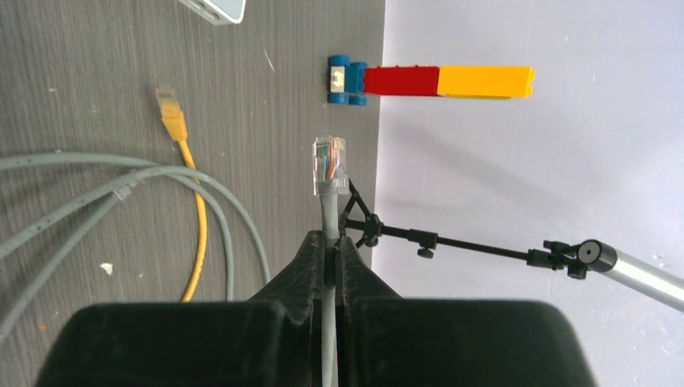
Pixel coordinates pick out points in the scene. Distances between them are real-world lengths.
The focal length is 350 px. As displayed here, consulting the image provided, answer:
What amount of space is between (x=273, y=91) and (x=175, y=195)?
0.157m

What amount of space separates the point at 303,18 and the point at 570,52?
0.421 m

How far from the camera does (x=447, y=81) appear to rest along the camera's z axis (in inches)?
16.03

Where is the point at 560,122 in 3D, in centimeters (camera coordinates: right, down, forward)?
(36.0, -12.2, 55.8)

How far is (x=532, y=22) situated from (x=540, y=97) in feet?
0.389

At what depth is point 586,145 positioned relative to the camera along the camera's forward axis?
54.9 centimetres

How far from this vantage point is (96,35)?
8.36 inches

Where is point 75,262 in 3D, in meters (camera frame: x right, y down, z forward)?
(-0.166, 0.041, 0.219)

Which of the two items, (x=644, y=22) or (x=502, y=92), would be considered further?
(x=644, y=22)

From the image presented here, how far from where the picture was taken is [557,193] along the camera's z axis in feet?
1.904

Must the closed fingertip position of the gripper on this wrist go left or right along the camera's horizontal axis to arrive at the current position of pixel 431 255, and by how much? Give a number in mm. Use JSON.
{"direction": "right", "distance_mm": 131}

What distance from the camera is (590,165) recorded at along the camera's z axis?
0.552m

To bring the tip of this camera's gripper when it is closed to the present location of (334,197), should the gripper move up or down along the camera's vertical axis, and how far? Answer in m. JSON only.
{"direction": "up", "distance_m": 0.018}

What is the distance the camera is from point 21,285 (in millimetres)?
195

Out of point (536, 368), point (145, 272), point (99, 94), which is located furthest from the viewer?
point (145, 272)

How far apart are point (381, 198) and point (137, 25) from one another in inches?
21.36

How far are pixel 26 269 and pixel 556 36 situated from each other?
0.685 m

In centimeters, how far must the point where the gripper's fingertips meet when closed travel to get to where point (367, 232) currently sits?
37.2

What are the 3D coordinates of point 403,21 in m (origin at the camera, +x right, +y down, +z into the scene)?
(0.119, -0.320, 0.629)

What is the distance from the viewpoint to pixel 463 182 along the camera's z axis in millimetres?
643

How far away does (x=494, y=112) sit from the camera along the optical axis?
59.8 cm

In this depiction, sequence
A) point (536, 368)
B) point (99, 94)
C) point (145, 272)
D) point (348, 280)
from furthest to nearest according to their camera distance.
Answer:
point (145, 272)
point (99, 94)
point (348, 280)
point (536, 368)

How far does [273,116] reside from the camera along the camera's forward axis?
14.80 inches

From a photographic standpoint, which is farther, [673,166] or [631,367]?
[631,367]

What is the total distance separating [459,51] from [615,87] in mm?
239

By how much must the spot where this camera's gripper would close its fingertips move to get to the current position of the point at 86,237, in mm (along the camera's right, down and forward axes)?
(-158, 7, 73)

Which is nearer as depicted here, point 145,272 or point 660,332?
point 145,272
